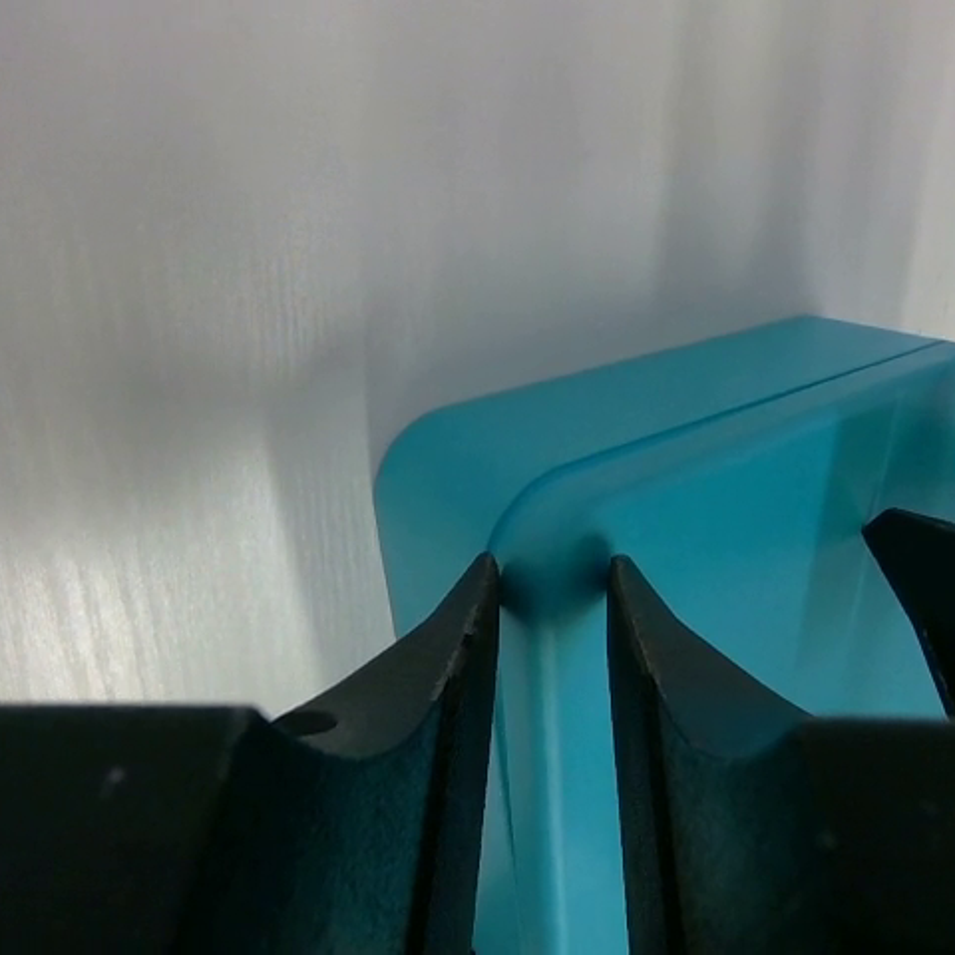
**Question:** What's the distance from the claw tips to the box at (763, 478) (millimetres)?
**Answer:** 55

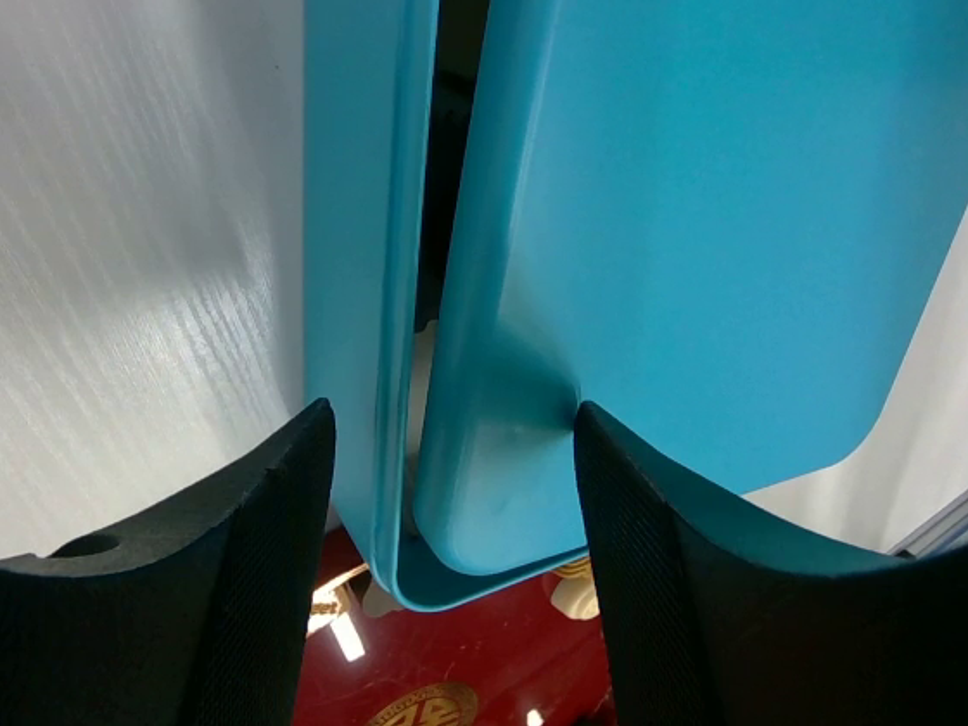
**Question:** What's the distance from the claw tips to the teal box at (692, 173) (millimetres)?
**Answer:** 70

